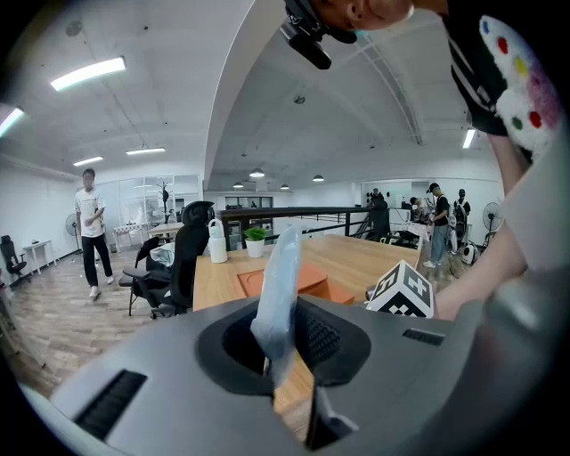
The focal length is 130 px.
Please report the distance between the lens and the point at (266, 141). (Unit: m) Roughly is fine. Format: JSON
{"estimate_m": 4.3}

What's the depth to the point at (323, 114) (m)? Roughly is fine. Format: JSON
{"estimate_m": 2.9}

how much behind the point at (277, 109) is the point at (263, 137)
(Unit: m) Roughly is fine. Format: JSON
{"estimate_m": 1.3}

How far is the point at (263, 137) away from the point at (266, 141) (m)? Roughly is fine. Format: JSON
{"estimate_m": 0.3}

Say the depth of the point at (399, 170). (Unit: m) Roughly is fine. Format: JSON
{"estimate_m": 4.1}

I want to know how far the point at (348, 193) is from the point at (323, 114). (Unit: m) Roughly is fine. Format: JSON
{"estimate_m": 3.6}

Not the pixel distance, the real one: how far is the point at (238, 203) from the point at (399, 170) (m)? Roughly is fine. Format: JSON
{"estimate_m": 7.1}

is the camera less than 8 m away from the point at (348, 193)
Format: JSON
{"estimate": true}

